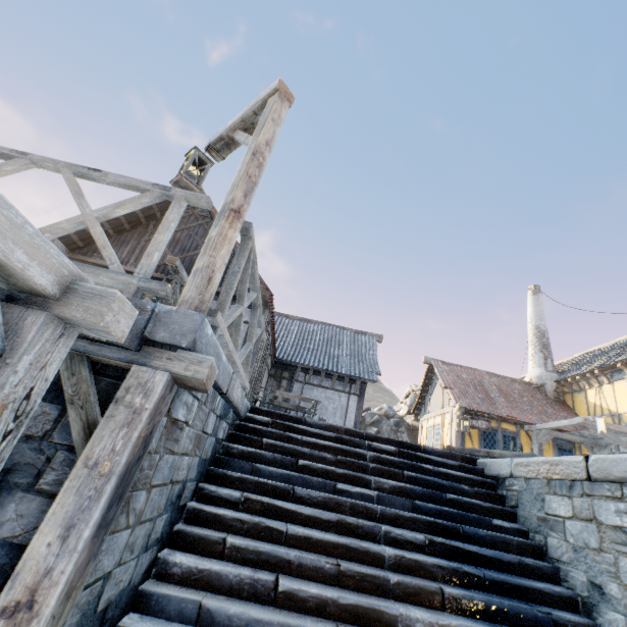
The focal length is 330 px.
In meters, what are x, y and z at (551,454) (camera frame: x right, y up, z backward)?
(10.14, -6.02, -13.70)

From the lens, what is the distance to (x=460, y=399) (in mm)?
14321

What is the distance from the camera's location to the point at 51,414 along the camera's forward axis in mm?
2149

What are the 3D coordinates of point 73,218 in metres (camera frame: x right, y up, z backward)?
(-2.00, 0.79, -2.77)

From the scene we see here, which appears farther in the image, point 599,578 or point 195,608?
point 599,578

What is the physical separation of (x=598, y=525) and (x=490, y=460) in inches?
81.5

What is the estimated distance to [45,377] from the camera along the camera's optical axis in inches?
63.9

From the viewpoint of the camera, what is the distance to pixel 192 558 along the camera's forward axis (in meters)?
3.12

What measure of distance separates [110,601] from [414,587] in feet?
9.10

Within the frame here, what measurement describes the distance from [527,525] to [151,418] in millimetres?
5261

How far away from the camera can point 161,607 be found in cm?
268

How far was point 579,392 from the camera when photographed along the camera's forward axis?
51.2 ft

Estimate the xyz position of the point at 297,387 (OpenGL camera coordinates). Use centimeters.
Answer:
(-68, -314, -1368)

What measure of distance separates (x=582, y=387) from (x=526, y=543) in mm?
15193

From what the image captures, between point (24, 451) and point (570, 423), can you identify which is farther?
point (570, 423)

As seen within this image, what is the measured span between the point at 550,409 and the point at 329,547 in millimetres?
16284

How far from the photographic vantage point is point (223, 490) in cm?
394

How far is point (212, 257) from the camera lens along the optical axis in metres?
2.71

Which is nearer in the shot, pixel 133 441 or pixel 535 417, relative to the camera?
pixel 133 441

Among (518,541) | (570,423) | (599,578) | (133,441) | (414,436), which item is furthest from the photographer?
(414,436)

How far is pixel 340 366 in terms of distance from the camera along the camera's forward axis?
1351 cm

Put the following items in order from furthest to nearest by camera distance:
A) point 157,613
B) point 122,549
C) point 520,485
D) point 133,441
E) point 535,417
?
point 535,417 > point 520,485 > point 157,613 > point 122,549 > point 133,441

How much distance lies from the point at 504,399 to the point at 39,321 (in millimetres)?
17765
